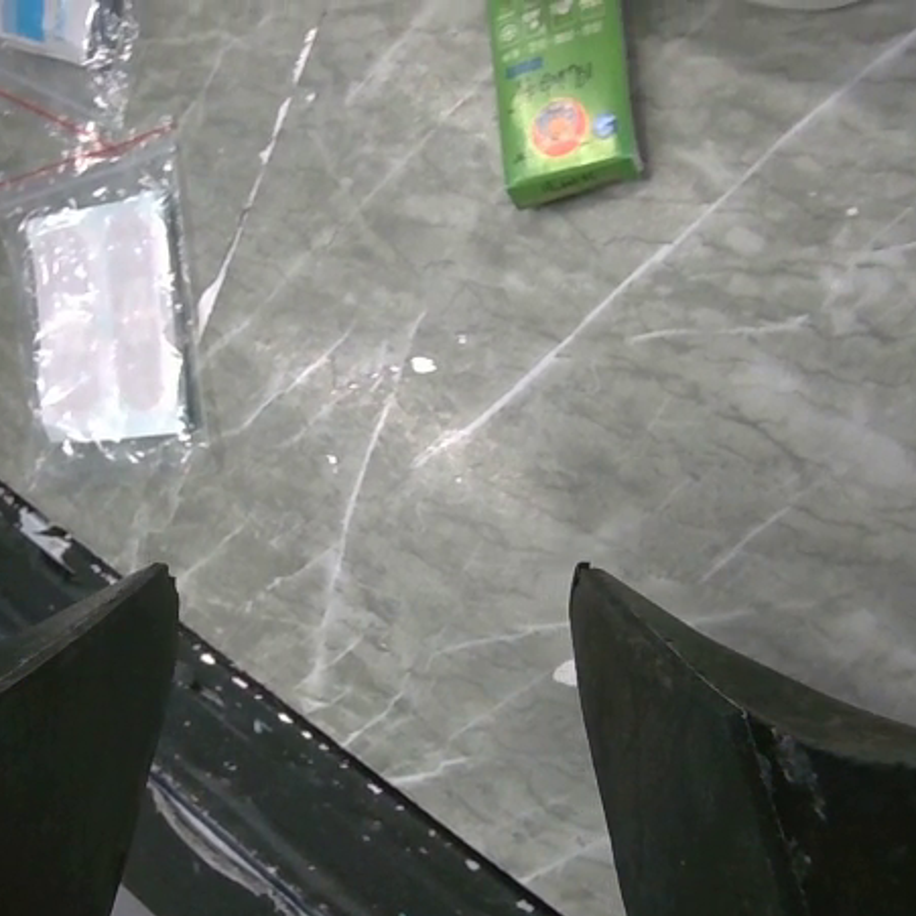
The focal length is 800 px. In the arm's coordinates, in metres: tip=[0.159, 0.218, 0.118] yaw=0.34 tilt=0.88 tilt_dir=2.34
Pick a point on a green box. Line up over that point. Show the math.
Green box: pixel (559, 92)
Spot straight below the gripper: (544, 512)
Offset right in the picture ≈ 0.009 m
Offset up in the picture ≈ 0.115 m
Picture right, in the arm's axes = (cos(yaw), sin(yaw)) = (cos(0.34), sin(0.34)) = (0.943, 0.333)
Picture up, in the arm's axes = (-sin(yaw), cos(yaw)) = (-0.333, 0.943)
Move = offset right × picture right + offset up × picture up = 0.009 × (0.943, 0.333) + 0.115 × (-0.333, 0.943) = (-0.030, 0.111) m
New position = tip + move = (0.159, 0.218) + (-0.030, 0.111) = (0.129, 0.329) m
Distance to move = √((-0.030)² + 0.111²) = 0.115 m
Lined up already (within 0.02 m)? 0.115 ≥ 0.02, so no
